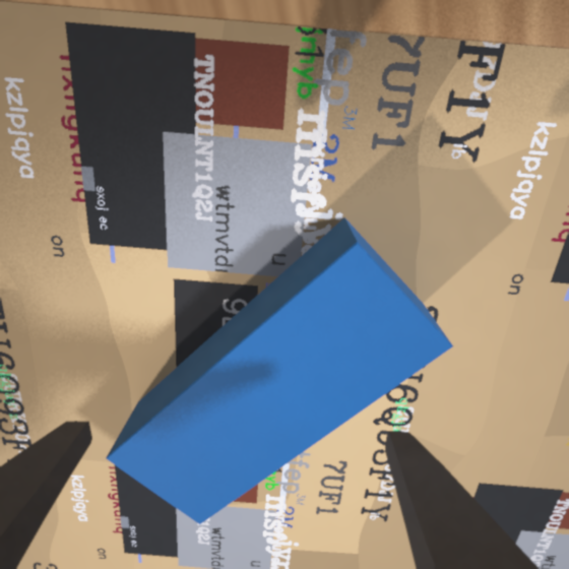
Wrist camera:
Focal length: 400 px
the block at (278, 376) camera depth (inches) ... 4.7
the block at (278, 376) to the surface at (364, 157) dist (inches) ... 2.9
the surface at (554, 488) distance to camera (inches) ... 6.9
camera proximity the surface at (499, 260) vs the surface at (119, 407) ... surface at (499, 260)
the surface at (364, 157) depth value (inches) ... 4.9
point-to-point distance the surface at (96, 491)–the surface at (554, 488) (inches) ... 8.1
